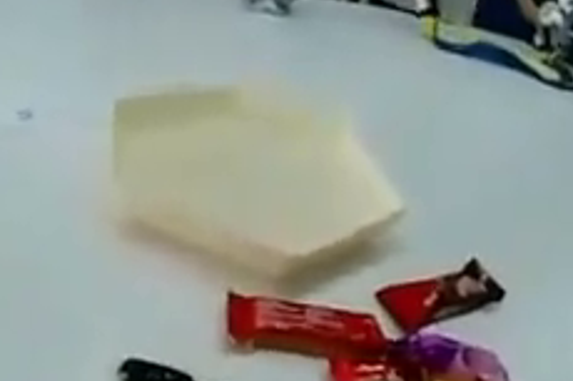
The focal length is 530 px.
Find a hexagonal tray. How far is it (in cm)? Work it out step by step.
Position in the image: (255, 178)
Endpoints: (114, 121), (383, 228)
Span in the image = √((383 - 114)² + (228 - 121)²) = 289 px
Physical span ≈ 20.2 cm
Depth = focal length × physical span / span in the image = 530 × 20.2 / 289 = 37.0 cm
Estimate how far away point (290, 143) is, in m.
0.429
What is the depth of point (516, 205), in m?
0.463
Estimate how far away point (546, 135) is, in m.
0.695
